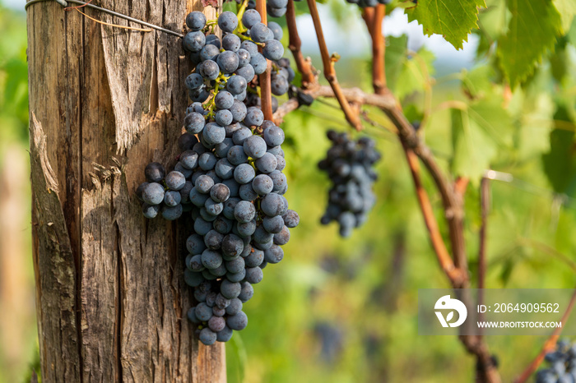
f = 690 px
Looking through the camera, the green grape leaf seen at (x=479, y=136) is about 29 inches away.
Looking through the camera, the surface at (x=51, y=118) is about 19 inches away.
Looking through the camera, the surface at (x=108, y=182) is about 19 inches away.
